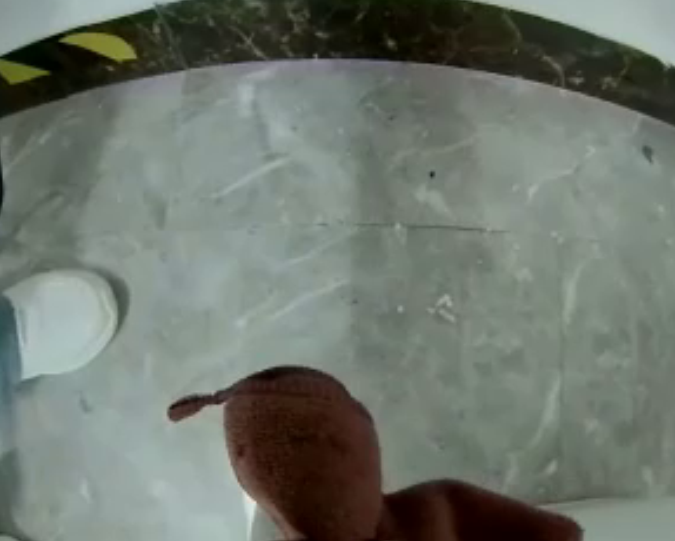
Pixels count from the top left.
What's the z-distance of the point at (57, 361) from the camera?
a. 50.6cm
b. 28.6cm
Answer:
b
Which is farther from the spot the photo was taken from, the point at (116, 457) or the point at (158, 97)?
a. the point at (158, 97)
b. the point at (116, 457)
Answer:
a
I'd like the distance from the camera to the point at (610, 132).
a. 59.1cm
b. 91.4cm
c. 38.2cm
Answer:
c
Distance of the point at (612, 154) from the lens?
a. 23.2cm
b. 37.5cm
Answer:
b
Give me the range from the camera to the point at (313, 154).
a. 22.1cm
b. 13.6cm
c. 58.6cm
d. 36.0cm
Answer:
d
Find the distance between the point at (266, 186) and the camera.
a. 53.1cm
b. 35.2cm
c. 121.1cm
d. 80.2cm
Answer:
b
